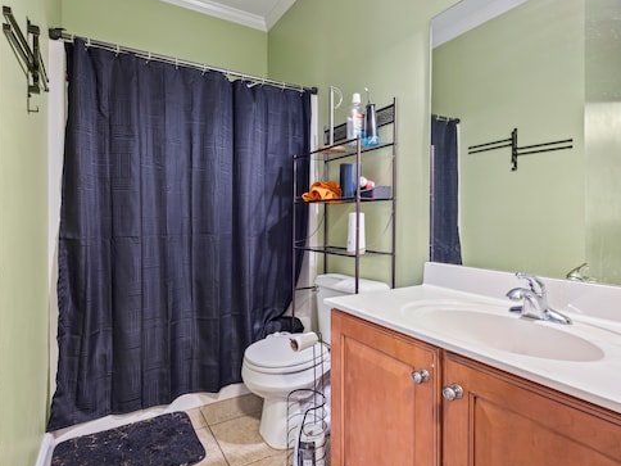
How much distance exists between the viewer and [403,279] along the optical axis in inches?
62.4

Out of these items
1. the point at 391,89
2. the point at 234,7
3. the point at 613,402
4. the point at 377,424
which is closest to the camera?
the point at 613,402

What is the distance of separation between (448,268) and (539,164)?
487 millimetres

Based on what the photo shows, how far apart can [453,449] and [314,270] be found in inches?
54.9

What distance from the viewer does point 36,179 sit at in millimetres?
1220

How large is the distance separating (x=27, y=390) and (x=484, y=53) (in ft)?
6.88

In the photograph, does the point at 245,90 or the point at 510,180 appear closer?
the point at 510,180

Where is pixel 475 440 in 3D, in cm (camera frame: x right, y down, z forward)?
(37, 48, 78)

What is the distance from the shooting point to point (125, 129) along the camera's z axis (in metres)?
1.61

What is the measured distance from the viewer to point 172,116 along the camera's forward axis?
173cm

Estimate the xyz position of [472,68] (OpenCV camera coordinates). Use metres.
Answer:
(0.63, -0.65, 1.35)

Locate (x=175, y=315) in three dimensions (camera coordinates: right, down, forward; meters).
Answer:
(-0.77, 0.46, 1.76)

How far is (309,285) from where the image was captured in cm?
216

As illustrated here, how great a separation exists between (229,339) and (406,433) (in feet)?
4.10

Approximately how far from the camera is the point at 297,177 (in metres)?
2.15

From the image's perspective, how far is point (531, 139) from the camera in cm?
118

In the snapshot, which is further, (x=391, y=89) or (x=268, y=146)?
(x=268, y=146)

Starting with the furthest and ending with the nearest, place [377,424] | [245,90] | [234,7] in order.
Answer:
[234,7], [245,90], [377,424]

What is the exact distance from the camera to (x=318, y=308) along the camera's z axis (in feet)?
6.18

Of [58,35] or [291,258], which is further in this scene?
[291,258]

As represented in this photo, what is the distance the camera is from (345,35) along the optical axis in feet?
6.22

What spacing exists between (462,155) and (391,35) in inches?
28.4

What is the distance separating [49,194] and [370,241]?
1.60 metres
